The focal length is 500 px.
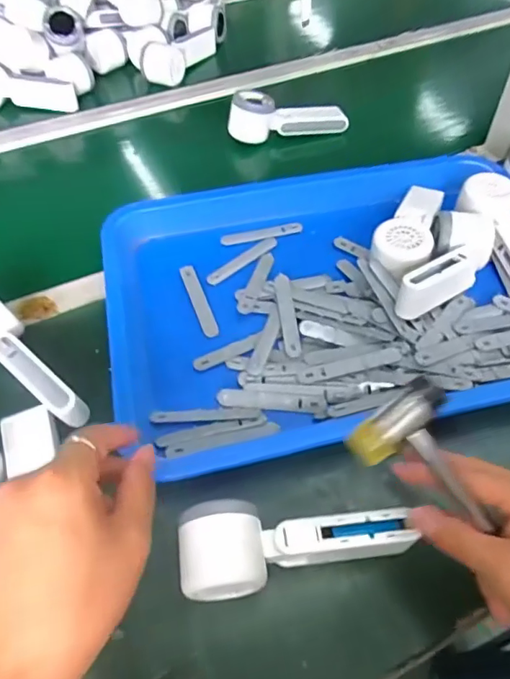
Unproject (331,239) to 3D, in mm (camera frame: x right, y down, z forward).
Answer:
(88, -115, 574)

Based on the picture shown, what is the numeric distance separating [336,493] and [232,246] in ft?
0.967

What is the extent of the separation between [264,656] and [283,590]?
4.2 centimetres

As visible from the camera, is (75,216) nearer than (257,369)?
No

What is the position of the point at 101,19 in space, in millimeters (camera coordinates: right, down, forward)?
(-262, -546, 850)

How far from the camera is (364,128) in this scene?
1.906 metres

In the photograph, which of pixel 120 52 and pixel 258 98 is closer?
pixel 258 98

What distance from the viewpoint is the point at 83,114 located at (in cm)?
77.6

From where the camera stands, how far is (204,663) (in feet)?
1.092

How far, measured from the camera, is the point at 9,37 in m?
0.789

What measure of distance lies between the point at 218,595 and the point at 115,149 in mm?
918

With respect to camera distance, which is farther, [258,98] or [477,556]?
[258,98]

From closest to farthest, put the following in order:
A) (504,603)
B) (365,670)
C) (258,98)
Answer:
(504,603), (365,670), (258,98)

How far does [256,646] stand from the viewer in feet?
1.110

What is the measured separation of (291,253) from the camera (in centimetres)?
56.1

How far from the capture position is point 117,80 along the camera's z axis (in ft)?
2.936

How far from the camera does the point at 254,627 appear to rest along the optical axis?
13.55 inches

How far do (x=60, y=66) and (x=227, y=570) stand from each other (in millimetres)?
815

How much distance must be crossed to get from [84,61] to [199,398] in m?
0.656

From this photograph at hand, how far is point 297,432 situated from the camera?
419mm

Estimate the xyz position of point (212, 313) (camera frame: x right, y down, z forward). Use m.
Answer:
(-0.044, -0.027, 0.510)

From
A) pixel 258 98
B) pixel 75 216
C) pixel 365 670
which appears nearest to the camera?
pixel 365 670

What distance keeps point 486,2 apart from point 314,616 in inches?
74.04
